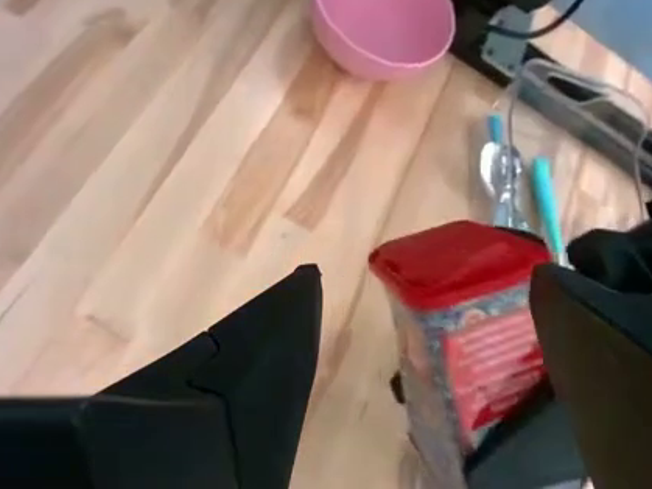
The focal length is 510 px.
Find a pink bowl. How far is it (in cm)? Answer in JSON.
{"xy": [385, 21], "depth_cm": 53.5}
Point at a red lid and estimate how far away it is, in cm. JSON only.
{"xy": [458, 262], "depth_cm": 15.0}
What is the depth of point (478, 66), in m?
0.597
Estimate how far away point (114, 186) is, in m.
0.394
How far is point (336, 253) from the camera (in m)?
0.454
